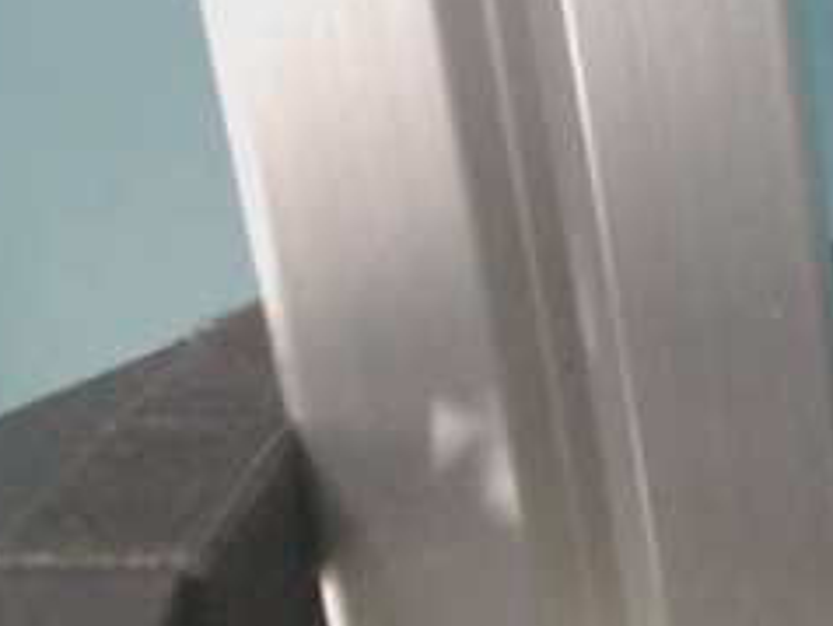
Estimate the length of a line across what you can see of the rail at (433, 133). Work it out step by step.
Real size ≈ 2.8 cm
Edges: (236, 163), (797, 79)
Size in the image = √((797 - 236)² + (163 - 79)²) = 567 px
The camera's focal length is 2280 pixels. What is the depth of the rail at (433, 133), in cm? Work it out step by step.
Distance from the camera = focal length · real size / size in the image = 2280 · 2.8 / 567 = 11.3 cm
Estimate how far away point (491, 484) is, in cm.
11.6
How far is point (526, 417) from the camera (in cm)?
11.6
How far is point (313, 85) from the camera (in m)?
0.112
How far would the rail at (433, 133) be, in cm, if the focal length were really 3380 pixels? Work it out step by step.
Distance from the camera = focal length · real size / size in the image = 3380 · 2.8 / 567 = 16.7 cm
